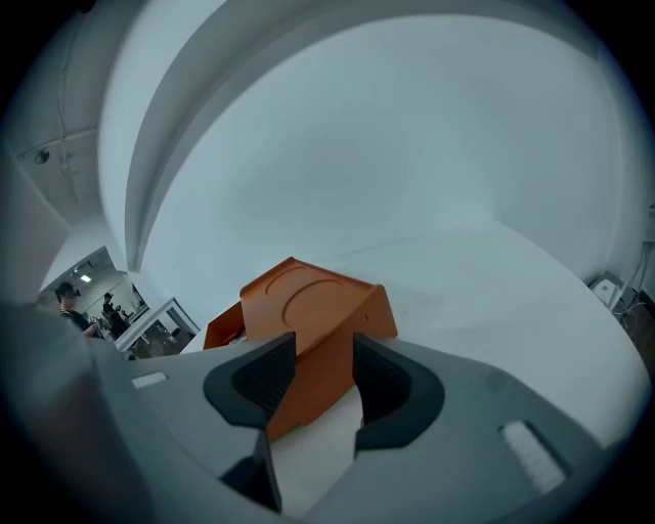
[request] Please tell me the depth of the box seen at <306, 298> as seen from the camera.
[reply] about 154 millimetres
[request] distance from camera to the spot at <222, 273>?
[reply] about 655 millimetres
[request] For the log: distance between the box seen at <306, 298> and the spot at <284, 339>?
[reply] about 69 millimetres
